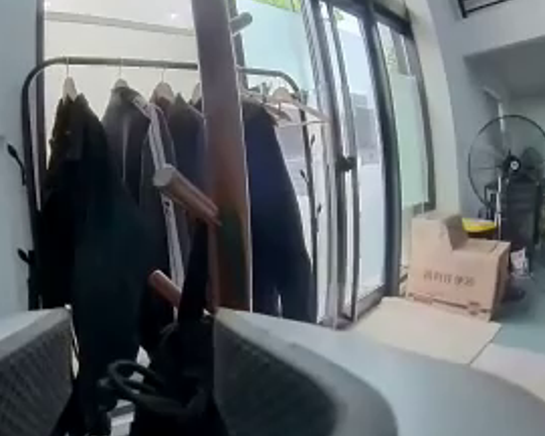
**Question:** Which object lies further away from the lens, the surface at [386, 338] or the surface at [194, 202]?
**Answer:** The surface at [386, 338] is further.

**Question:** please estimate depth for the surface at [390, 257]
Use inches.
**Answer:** Depth: 106.7 in.

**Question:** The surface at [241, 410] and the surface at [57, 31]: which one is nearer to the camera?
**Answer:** The surface at [241, 410] is closest.

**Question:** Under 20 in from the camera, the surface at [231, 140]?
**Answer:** yep

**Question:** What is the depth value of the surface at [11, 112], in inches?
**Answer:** Estimated at 21.4 in.

